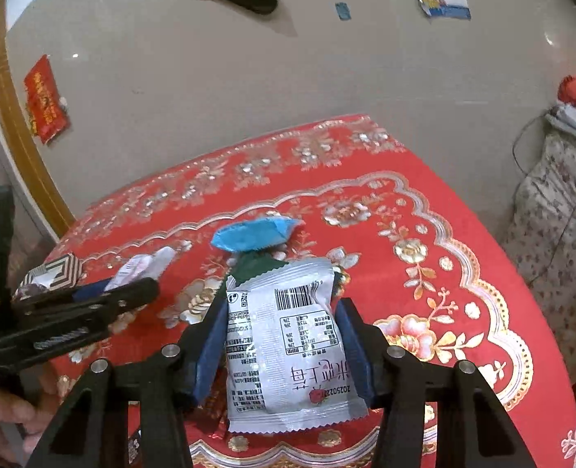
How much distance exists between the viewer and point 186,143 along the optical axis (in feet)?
1.921

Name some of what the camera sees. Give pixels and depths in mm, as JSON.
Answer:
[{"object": "barcode packet", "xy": [289, 344], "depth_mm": 99}]

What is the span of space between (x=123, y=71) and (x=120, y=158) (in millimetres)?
254

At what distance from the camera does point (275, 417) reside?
3.43 inches

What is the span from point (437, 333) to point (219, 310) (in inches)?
5.04

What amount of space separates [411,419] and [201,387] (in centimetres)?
6.1

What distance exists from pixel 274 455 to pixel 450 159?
798 millimetres

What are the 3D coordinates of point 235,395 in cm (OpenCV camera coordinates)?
(-2.3, 7.0, 9.2)

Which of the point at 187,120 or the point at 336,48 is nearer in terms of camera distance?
the point at 336,48

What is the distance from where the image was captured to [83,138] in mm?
530

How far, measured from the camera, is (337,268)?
0.637ft

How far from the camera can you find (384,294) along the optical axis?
0.163 metres

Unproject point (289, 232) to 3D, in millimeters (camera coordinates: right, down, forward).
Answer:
(1, -1, 214)

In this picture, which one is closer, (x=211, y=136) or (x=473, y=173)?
(x=211, y=136)

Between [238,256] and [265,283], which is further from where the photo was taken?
[238,256]

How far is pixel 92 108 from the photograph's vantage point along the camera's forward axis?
1.586 feet

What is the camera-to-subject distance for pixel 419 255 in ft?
0.586

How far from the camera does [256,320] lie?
0.349ft
